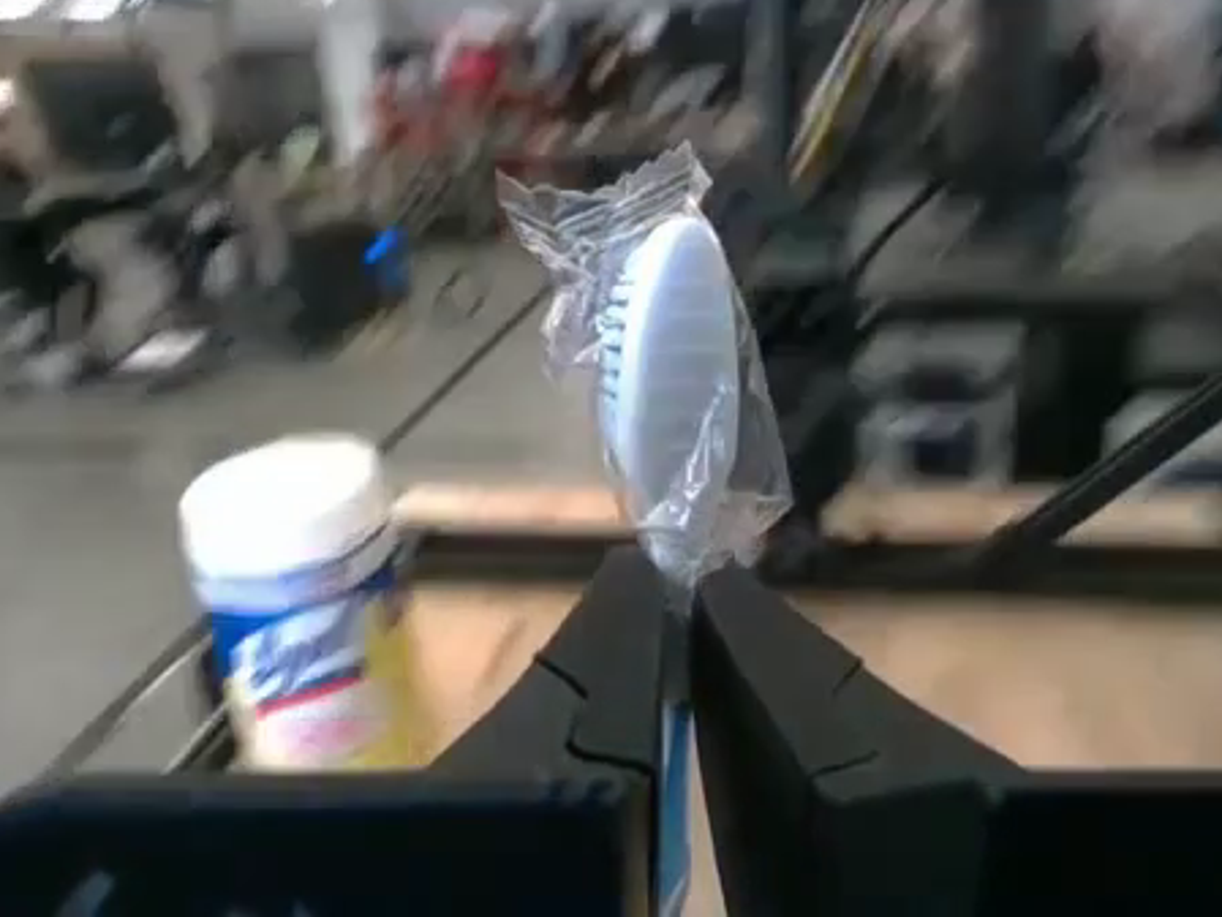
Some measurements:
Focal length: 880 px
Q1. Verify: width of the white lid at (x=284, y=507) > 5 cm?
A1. yes

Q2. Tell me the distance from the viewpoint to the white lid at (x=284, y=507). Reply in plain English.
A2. Approximately 44.1 cm.

